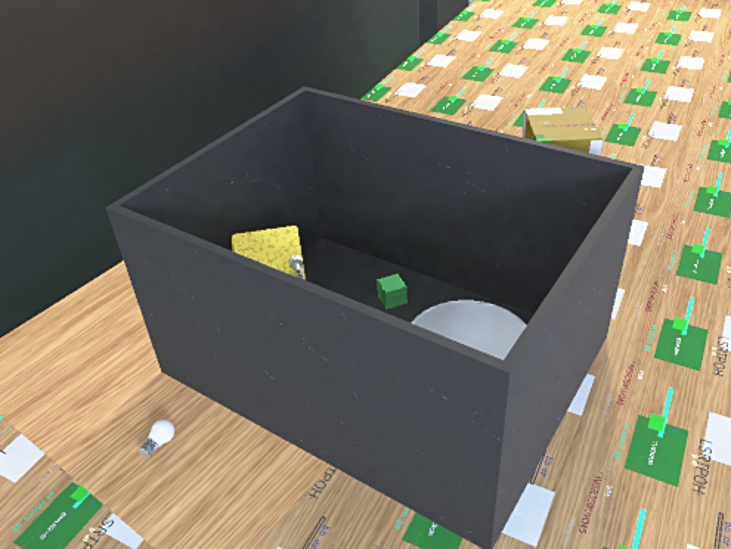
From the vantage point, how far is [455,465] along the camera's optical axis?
541 millimetres

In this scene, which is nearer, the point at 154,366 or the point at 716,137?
the point at 154,366

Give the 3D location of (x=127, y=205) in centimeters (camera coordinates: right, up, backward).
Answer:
(-22.2, 6.4, -63.9)

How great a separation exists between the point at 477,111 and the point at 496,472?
844 millimetres

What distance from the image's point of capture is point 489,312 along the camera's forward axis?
768 mm

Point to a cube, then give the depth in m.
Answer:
(392,291), 0.809 m

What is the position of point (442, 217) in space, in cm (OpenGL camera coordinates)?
(9.0, 6.7, -80.0)

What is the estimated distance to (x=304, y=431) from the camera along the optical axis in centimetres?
65.2

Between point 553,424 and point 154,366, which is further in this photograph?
point 154,366

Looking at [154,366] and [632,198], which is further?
[154,366]

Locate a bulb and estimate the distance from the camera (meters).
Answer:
(157, 437), 0.675 meters

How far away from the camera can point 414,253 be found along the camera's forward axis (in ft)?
2.82

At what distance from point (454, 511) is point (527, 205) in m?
0.32

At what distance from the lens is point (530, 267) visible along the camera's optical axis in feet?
2.52

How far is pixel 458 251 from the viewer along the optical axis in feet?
2.68

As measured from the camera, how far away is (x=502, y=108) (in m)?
1.23

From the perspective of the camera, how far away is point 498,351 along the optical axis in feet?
2.47

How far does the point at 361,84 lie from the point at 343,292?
1.22m

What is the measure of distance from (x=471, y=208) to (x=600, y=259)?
0.20 meters
